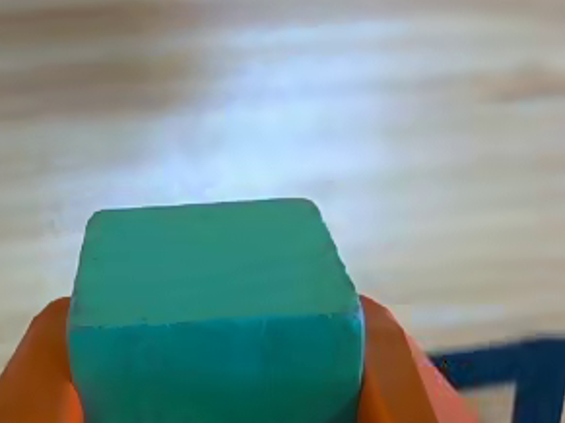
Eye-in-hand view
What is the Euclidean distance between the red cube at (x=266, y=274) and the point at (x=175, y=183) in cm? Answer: Not in this picture.
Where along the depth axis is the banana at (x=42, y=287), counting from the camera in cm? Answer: Not in frame.
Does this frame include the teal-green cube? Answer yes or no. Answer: Yes.
